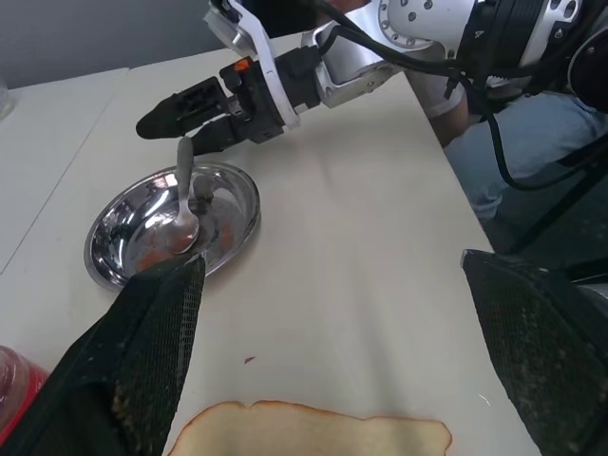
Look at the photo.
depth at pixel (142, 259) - 30.0 cm
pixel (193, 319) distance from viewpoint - 9.3 cm
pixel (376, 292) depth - 25.7 cm
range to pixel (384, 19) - 26.1 cm
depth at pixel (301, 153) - 37.5 cm
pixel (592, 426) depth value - 6.0 cm
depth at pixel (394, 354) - 22.5 cm
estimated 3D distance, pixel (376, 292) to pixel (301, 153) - 17.6 cm
